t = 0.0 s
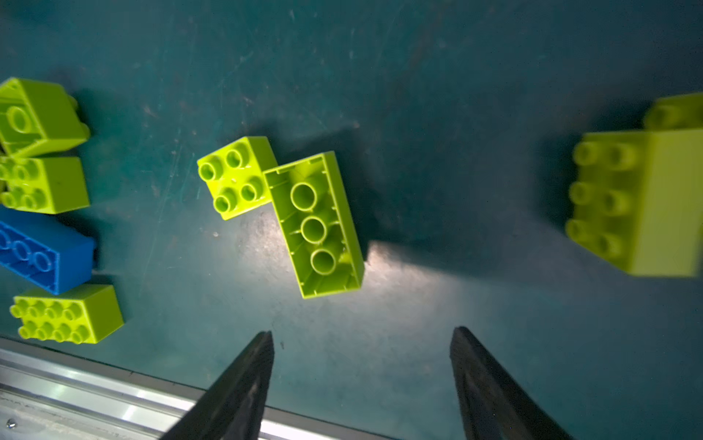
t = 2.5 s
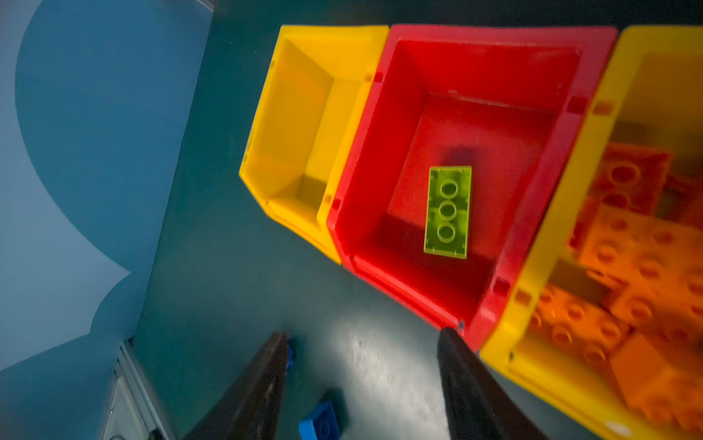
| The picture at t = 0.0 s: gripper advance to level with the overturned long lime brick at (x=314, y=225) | 5 cm. |
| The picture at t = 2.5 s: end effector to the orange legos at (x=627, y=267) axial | 3 cm. |
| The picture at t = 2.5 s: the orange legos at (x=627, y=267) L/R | Right. |
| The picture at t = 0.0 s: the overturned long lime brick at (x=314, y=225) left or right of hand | Left. |
